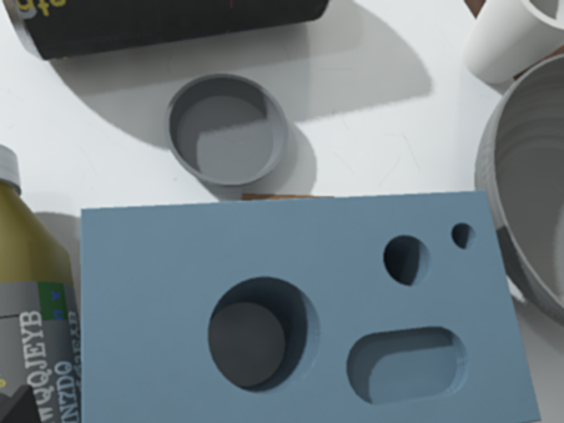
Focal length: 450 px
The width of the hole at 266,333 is 3.4 cm.
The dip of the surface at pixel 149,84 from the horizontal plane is 0 deg.
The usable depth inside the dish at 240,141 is 1.0 cm.
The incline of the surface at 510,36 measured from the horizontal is 83 deg.
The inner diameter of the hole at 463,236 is 0.9 cm.
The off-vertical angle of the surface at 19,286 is 49 deg.
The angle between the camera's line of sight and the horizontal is 68 deg.
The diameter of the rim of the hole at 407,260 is 1.7 cm.
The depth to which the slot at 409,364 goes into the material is 0.7 cm.
